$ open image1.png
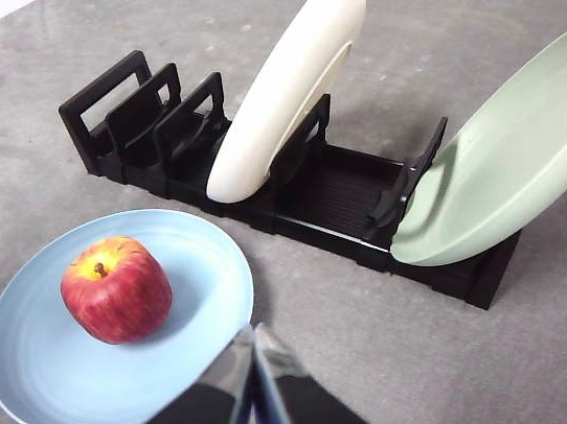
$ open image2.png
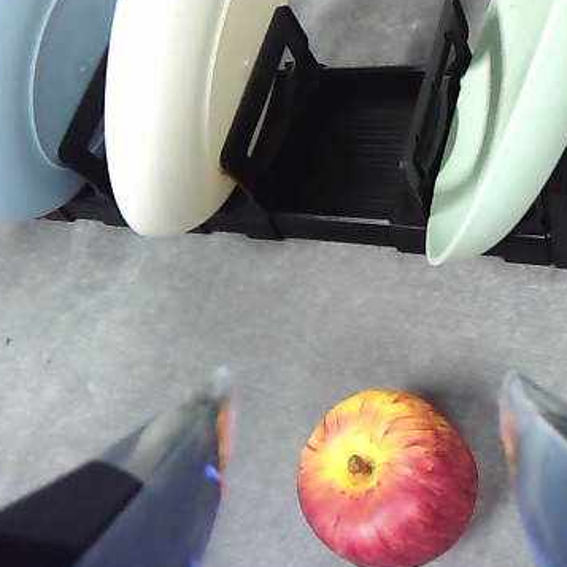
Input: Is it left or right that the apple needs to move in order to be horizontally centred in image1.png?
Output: right
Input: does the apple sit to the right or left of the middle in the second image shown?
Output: right
